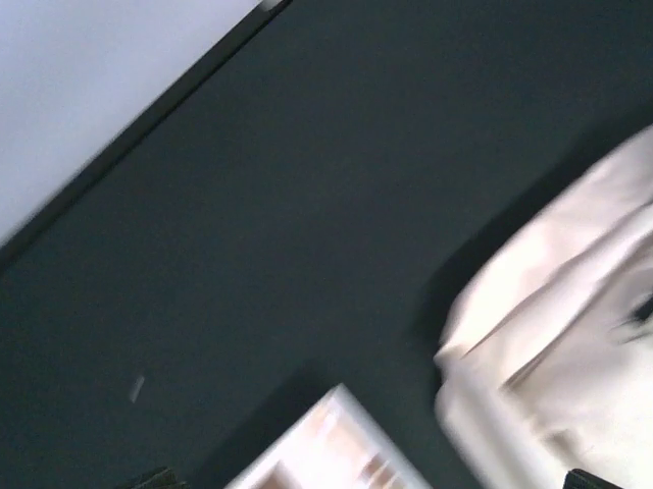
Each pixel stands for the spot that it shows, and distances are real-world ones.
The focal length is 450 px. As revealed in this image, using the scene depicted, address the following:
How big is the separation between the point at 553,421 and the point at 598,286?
98mm

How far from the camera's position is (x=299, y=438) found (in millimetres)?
316

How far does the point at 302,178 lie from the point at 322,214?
0.128 feet

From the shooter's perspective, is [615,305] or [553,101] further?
[553,101]

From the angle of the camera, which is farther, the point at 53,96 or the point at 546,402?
the point at 53,96

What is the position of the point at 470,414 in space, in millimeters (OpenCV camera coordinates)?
(101, 118, 299)

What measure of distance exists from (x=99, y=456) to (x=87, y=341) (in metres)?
0.10

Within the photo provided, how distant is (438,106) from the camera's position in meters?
0.39

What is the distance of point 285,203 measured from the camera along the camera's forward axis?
402mm

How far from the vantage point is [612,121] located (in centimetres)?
35.4

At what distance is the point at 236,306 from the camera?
0.39m

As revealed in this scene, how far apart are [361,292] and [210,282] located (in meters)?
0.14

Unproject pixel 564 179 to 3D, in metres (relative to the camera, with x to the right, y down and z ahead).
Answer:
(0.199, -0.054, 0.352)

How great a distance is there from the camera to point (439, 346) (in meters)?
0.35

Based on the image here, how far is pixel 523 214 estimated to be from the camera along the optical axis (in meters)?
0.35

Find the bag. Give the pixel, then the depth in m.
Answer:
[648,336], 0.261 m

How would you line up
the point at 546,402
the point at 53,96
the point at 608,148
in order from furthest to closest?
the point at 53,96, the point at 608,148, the point at 546,402

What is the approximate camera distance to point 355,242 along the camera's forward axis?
0.38m
